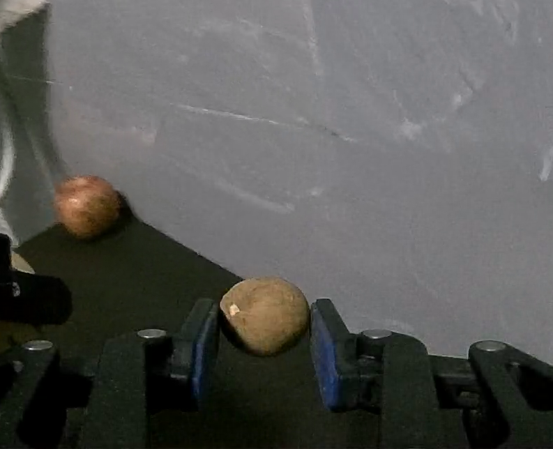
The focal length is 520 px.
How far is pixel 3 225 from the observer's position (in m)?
0.740

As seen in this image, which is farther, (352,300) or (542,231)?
(352,300)

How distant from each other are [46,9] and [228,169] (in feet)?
0.907

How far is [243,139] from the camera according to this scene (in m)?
0.311

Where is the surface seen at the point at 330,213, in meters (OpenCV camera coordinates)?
(0.030, -0.006, 0.286)

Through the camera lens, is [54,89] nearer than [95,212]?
No

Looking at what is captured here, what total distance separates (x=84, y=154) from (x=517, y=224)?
481mm

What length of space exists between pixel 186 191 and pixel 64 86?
0.708 ft

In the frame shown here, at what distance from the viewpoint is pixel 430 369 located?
3.38 inches

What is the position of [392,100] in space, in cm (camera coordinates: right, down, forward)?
(5.0, -5.3, 21.5)

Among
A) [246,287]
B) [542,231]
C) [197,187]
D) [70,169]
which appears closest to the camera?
[246,287]

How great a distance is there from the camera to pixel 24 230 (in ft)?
2.511

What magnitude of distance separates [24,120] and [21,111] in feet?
0.058

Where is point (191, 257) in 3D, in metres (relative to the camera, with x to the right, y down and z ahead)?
(-0.073, 0.029, 0.447)

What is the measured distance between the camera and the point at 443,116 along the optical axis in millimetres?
200

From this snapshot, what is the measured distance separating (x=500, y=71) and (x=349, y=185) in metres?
0.109

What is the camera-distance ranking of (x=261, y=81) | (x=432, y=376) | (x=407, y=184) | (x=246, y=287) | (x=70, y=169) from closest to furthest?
(x=432, y=376)
(x=246, y=287)
(x=407, y=184)
(x=261, y=81)
(x=70, y=169)

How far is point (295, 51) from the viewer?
24.1 cm

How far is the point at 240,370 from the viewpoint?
329mm

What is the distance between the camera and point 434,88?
0.642 ft

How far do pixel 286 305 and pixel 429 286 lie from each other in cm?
13.4

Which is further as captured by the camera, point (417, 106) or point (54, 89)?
point (54, 89)

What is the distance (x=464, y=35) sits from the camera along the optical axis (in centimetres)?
17.3
